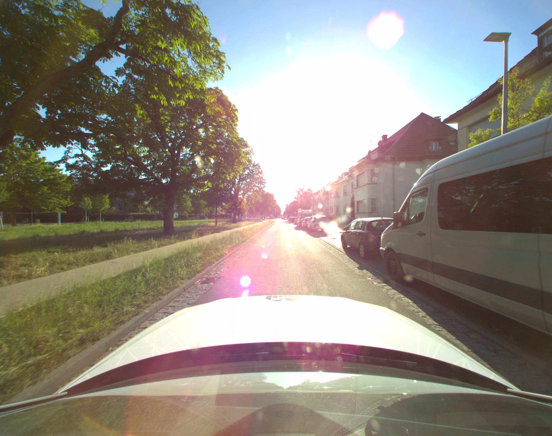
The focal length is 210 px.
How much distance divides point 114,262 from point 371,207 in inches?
861

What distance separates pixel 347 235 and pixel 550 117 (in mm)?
7375

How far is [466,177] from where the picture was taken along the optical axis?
3.13 meters

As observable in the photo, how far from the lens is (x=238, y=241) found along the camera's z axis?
1125 centimetres

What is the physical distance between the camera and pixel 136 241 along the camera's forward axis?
10.4 m

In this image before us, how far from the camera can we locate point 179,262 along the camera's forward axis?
655 centimetres

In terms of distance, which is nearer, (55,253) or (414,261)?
(414,261)

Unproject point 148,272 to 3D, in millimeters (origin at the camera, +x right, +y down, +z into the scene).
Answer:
(-3368, 1412, 5292)

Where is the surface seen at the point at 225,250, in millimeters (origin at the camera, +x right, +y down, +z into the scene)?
(-2266, 1384, 8663)

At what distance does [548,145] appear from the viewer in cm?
208

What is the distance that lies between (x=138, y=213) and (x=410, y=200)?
221 ft

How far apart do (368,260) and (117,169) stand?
699 inches

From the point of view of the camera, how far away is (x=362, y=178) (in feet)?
78.0

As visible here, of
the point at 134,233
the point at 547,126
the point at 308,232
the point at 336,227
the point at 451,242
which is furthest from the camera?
the point at 336,227

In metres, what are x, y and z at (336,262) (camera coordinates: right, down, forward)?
(1.92, 1.54, 7.00)

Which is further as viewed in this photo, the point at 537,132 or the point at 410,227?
the point at 410,227

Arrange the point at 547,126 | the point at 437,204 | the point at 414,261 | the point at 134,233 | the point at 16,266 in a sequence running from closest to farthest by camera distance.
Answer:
the point at 547,126, the point at 437,204, the point at 414,261, the point at 16,266, the point at 134,233

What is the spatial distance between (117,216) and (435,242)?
2771 inches

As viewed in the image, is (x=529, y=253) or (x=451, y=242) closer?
(x=529, y=253)

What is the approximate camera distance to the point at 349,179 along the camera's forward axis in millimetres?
31003

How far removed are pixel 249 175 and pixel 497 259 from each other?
32527mm

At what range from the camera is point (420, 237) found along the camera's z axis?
392 centimetres

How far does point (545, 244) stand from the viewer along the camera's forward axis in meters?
2.07
